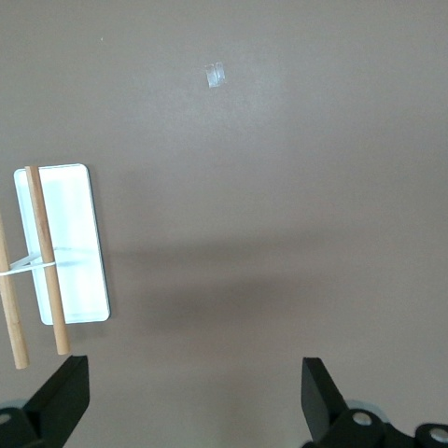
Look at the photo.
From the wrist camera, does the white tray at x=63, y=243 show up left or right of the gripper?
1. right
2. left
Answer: 2
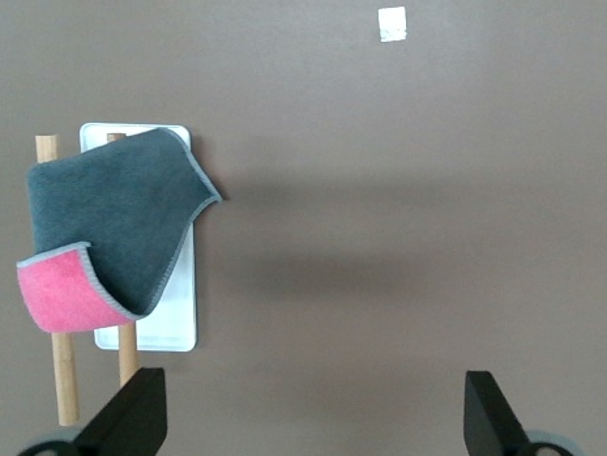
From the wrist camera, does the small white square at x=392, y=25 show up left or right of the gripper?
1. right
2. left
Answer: 1
